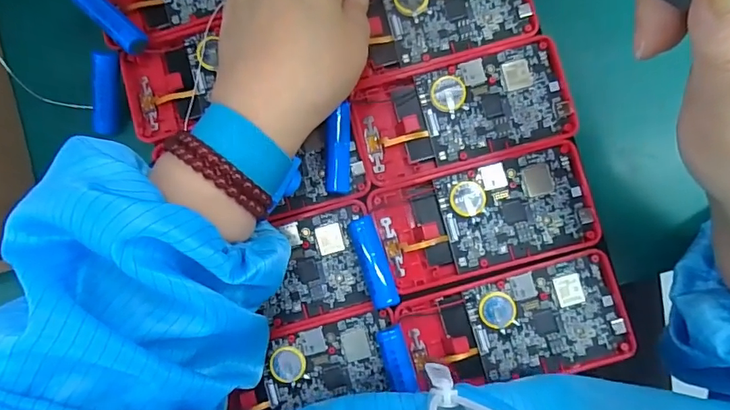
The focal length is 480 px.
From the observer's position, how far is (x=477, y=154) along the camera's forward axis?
27.9 centimetres

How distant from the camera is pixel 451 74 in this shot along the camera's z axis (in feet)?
0.926

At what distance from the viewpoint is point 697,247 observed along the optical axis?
0.871ft

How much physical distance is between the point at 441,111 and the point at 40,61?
0.298 meters

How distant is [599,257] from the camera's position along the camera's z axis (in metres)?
0.270

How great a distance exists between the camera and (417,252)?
0.920 ft

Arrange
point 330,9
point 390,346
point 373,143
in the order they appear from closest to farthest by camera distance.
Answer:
point 330,9, point 390,346, point 373,143

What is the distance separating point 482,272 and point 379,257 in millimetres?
60

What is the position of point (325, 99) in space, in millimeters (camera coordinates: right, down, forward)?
(-19, -51, 232)

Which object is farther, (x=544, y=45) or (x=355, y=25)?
(x=544, y=45)

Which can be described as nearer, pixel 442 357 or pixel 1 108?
pixel 442 357

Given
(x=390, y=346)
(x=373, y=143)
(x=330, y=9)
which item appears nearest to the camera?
(x=330, y=9)

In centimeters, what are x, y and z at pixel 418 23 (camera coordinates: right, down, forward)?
(3.2, -10.9, 28.7)

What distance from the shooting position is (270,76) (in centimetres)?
21.7

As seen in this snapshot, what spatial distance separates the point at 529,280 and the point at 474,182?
0.064 meters

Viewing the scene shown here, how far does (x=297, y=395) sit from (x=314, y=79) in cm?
17.7

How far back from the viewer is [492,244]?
27.5cm

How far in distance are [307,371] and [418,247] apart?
0.096 meters

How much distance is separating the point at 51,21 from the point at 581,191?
15.53 inches

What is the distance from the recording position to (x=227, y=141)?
213 mm

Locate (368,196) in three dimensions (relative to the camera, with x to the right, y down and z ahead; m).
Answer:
(0.002, -0.005, 0.279)

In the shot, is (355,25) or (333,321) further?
(333,321)

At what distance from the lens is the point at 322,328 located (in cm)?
27.7
